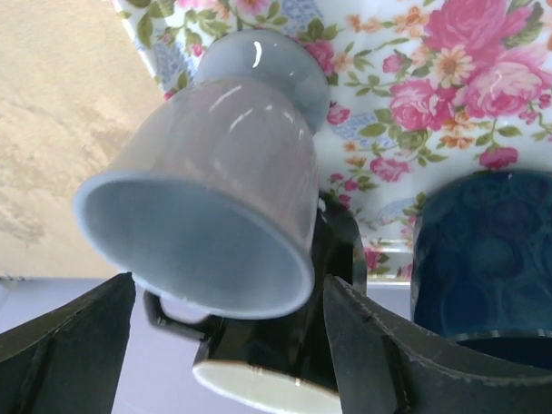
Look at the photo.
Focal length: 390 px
Question: With x growing to the right, is centre_x minus the floral tray @ x=495, y=54's x less than zero?
1: no
2: yes
Answer: 2

Question: Suppose the image were accidentally flipped horizontally. Would the dark blue mug @ x=513, y=254 then show up to the left or right of the black mug @ x=286, y=354?
1: right
2: left
Answer: 2

Question: After a horizontal flip of the picture, which one should I tell a viewer is the leftmost, the dark blue mug @ x=513, y=254 or the black mug @ x=286, y=354?
1: the black mug
2: the dark blue mug
Answer: 2

